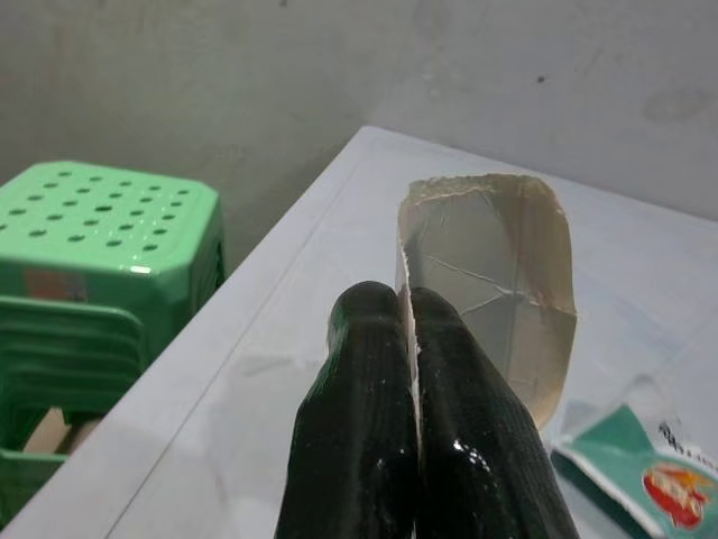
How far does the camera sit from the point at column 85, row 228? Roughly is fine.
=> 0.51 meters.
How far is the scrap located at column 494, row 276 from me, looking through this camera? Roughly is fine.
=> 0.13 meters.
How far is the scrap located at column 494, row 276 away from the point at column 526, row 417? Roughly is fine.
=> 0.07 meters.
